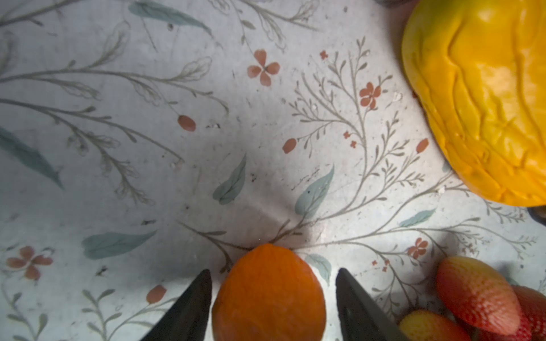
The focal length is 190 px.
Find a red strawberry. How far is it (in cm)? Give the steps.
Pixel: (476, 293)
Endpoints: (464, 321), (494, 269)
Span in pixels = √((494 − 464)² + (321 − 269)²) = 60 px
Real span ≈ 3.4 cm
Depth = focal length × real span ÷ span in pixels = 190 × 3.4 ÷ 60 = 10.8 cm
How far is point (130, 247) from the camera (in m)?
0.093
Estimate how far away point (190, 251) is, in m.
0.099
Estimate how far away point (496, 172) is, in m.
0.094
